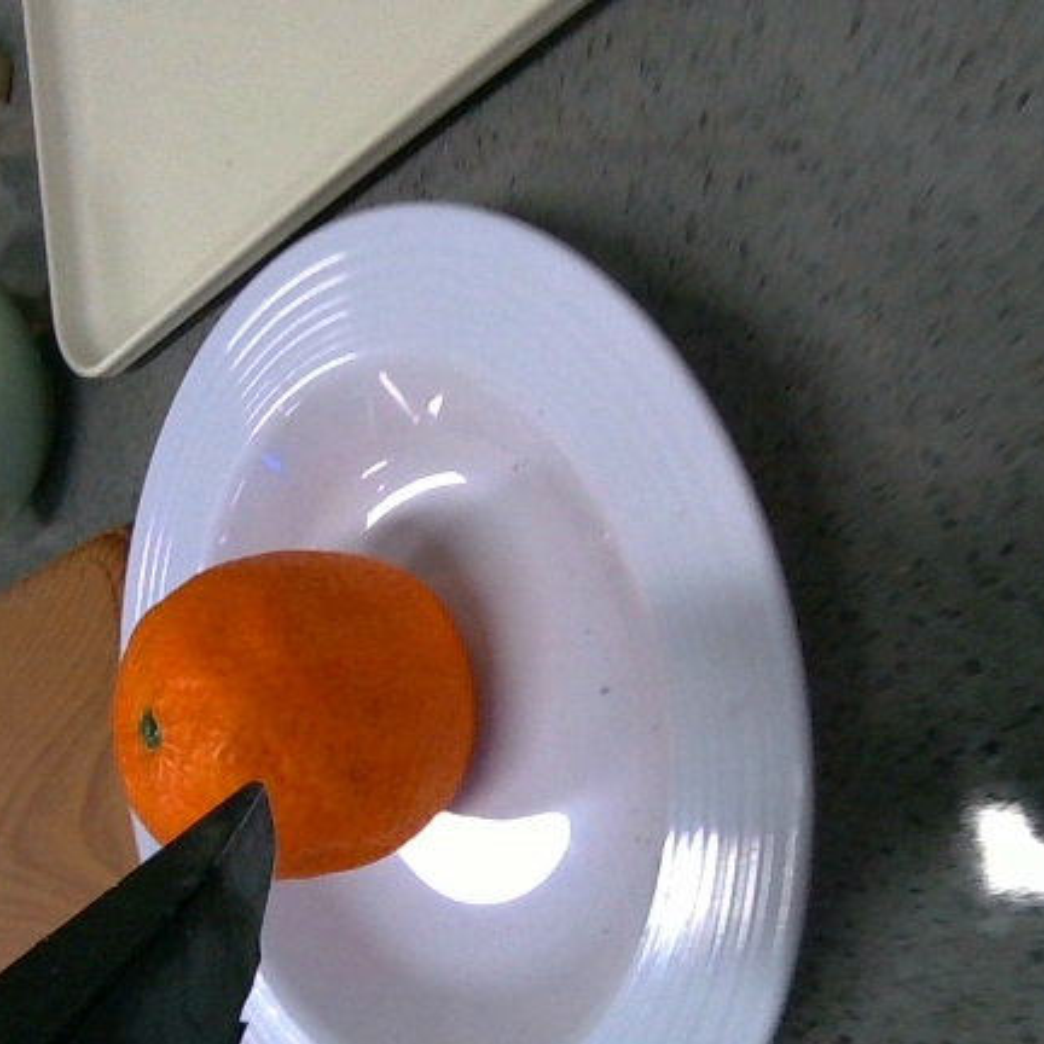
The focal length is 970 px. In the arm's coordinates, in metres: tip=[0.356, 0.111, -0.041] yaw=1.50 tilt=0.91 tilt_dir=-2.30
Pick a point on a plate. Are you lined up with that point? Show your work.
Plate: pixel (728, 578)
Spot straight below the gripper: (952, 732)
Offset right in the image ≈ -0.025 m
Offset up in the image ≈ 0.024 m
Image right, in the arm's axes = (cos(yaw), sin(yaw)) = (cos(1.50), sin(1.50)) = (0.071, 0.997)
Image up, in the arm's axes = (-sin(yaw), cos(yaw)) = (-0.997, 0.071)
Move = offset right × image right + offset up × image up = -0.025 × (0.071, 0.997) + 0.024 × (-0.997, 0.071) = (-0.026, -0.023) m
Goal = tip + move = (0.356, 0.111) + (-0.026, -0.023) = (0.330, 0.088) m
Length of the move = √((-0.026)² + (-0.023)²) = 0.035 m
Lined up (within 0.02 m)? 0.035 ≥ 0.02, so no
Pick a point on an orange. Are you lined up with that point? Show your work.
Orange: pixel (293, 714)
Spot straight below the gripper: (952, 732)
Offset right in the image ≈ -0.096 m
Offset up in the image ≈ -0.003 m
Image right, in the arm's axes = (cos(yaw), sin(yaw)) = (cos(1.50), sin(1.50)) = (0.071, 0.997)
Image up, in the arm's axes = (-sin(yaw), cos(yaw)) = (-0.997, 0.071)
Move = offset right × image right + offset up × image up = -0.096 × (0.071, 0.997) + (-0.003) × (-0.997, 0.071) = (-0.004, -0.096) m
Goal = tip + move = (0.356, 0.111) + (-0.004, -0.096) = (0.352, 0.015) m
Length of the move = √((-0.004)² + (-0.096)²) = 0.096 m
Lined up (within 0.02 m)? 0.096 ≥ 0.02, so no
